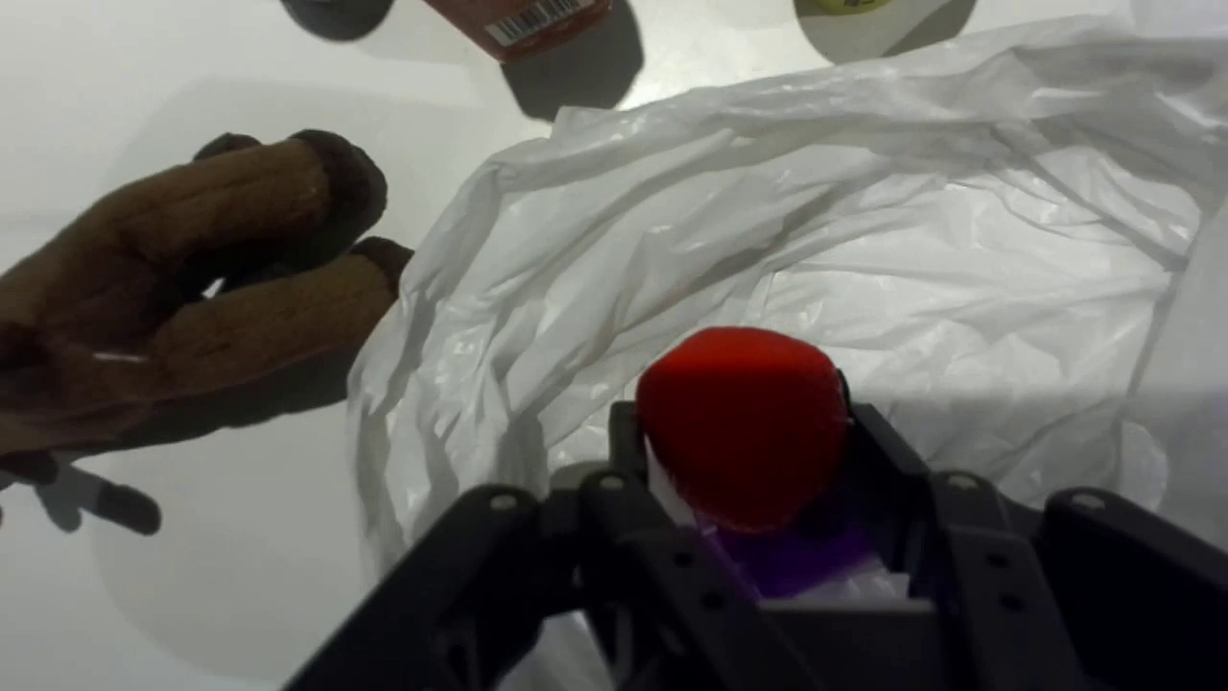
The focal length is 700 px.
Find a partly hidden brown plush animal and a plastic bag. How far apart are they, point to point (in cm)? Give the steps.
Partly hidden brown plush animal: pixel (121, 344), depth: about 18.6 cm
Plastic bag: pixel (932, 207), depth: about 21.1 cm
Gap in the image plane: about 22.9 cm
Depth gap = 21.1 - 18.6 = 2.5 cm
Total distance = sqrt(gap in the image plane^2 + depth gap^2) = sqrt(22.9^2 + 2.5^2) = 23.0 cm
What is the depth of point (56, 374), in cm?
18.2
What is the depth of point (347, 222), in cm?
23.8
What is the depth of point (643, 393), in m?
0.153
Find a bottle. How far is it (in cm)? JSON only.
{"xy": [518, 27], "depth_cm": 19.8}
